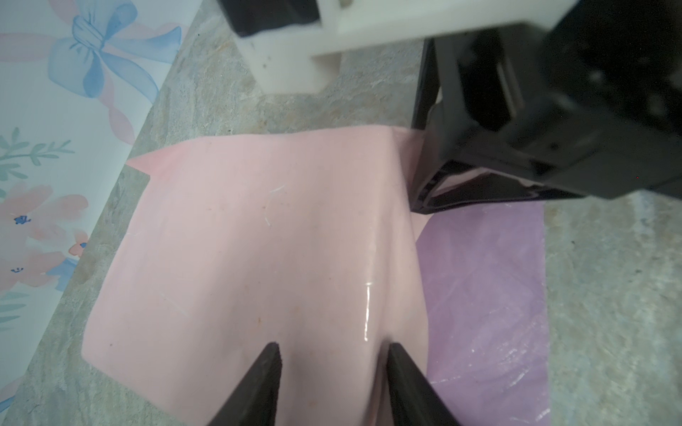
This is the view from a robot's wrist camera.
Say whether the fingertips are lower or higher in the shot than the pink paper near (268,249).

Lower.

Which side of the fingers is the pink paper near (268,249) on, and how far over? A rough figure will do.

Left 3 cm.

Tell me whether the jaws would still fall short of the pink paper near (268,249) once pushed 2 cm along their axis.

Yes.

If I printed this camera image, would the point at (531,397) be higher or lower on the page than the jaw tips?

Lower.

